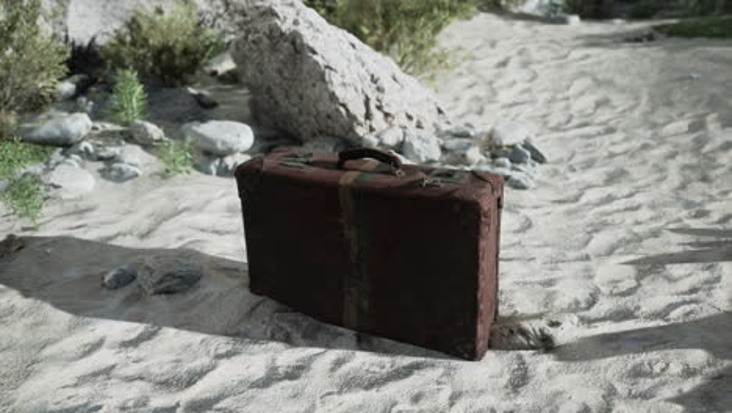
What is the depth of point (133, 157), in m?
4.959
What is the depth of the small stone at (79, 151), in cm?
498.8
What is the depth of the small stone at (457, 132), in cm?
562.1
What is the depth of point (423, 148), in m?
5.207
